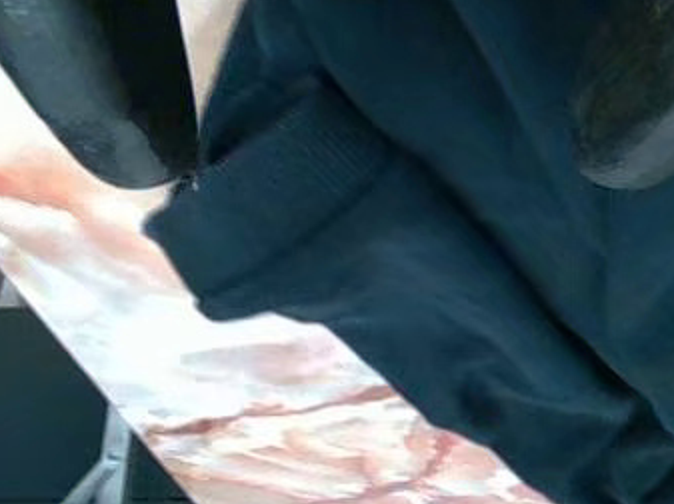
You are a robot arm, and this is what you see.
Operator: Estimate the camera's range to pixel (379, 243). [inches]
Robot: approx. 6.8 inches
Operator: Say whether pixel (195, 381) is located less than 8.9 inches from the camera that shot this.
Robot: no
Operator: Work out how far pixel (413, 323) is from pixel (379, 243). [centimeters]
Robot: approx. 6.9 centimeters
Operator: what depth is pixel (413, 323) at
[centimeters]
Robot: approx. 23.7 centimeters
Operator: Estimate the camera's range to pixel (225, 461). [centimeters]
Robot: approx. 42.6 centimeters
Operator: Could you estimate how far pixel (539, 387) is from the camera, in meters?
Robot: approx. 0.248 meters
